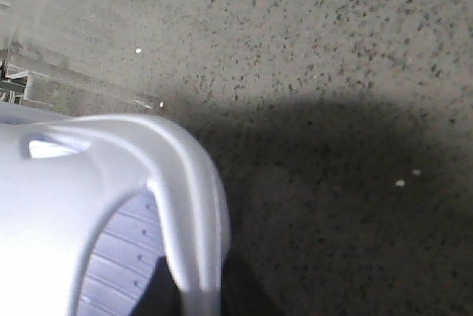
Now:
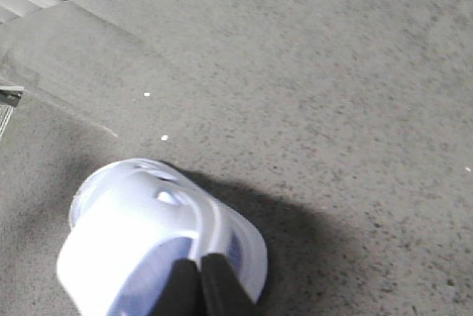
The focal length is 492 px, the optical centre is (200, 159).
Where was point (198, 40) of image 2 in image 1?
out of view
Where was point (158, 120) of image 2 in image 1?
[153, 82]
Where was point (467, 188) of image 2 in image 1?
out of view
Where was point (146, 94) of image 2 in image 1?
[138, 50]
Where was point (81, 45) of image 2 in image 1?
[72, 9]
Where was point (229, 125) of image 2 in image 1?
[237, 70]
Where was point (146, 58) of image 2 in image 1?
[134, 4]
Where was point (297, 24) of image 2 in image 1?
out of view
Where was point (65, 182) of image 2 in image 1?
hidden
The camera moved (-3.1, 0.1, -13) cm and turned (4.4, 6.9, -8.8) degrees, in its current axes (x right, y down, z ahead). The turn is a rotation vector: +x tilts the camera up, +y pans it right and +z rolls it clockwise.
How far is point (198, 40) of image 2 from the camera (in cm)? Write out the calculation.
Match in image 1: out of view, so can't triangulate
Depth by eye ≈ 50.7 cm
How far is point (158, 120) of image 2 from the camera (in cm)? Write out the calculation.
Match in image 1: (153, 82)
Lens distortion: small
Corrected for the turn = (153, 82) rotated by (-4.4, -6.9, 8.8) degrees = (103, 108)
Disparity in x = 103 - 158 = -55 px
Pixels from centre = 103 - 200 = -97 px
Depth = (focal length * move right - pixels from centre * move ahead) / disparity = (492 * (-3.1) - (-97) * (-13)) / (-55) = (-1525.2 - 1261) / (-55) = -2786.2 / (-55) = 50.7 cm
